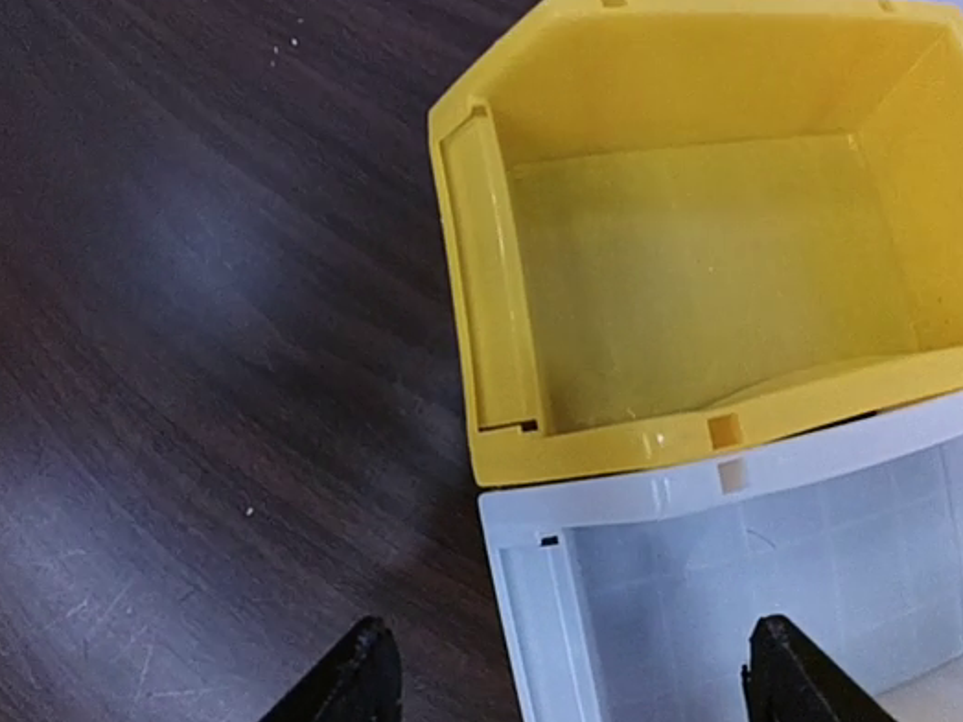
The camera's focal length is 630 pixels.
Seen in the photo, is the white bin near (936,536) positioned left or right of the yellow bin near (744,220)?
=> right
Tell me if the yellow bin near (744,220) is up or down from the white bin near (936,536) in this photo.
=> up
